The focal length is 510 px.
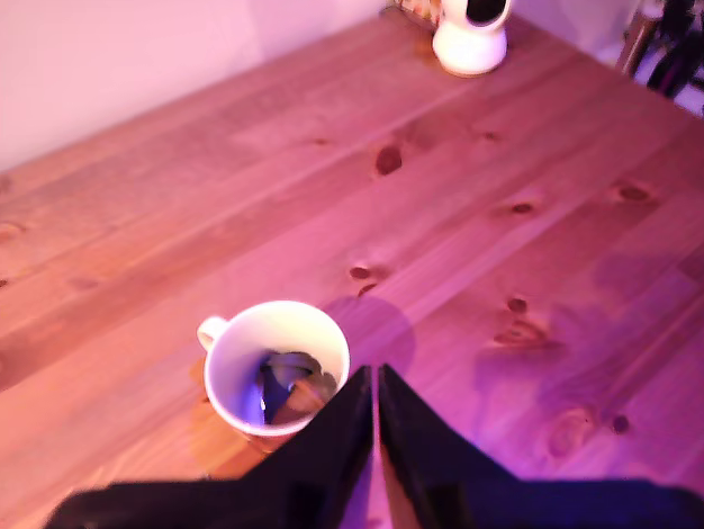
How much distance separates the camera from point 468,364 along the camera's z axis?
14.85 inches

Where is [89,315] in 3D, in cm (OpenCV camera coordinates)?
(-20.6, 4.0, 40.0)

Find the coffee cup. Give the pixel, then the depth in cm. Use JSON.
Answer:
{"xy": [228, 378], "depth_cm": 31.2}

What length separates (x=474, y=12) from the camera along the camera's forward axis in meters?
0.537

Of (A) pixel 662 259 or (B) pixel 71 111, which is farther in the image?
(B) pixel 71 111

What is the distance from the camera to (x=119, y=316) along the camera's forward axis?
400 mm

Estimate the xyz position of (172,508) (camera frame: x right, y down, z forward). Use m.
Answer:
(-0.019, 0.026, 0.055)

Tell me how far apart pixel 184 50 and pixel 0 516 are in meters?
0.446

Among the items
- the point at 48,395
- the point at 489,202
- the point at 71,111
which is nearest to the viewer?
the point at 48,395

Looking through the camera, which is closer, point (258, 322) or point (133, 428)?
point (258, 322)

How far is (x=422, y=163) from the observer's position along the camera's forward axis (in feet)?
1.649

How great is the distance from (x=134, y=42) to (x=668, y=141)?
543 mm

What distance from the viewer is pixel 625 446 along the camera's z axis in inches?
13.47

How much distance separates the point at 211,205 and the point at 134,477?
239mm

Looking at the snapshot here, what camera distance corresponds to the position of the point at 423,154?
51.0cm

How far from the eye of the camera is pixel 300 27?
61.2cm

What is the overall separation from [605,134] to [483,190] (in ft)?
0.520

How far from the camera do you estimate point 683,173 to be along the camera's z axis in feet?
1.618

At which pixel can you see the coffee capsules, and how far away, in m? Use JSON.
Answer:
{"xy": [288, 384], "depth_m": 0.329}
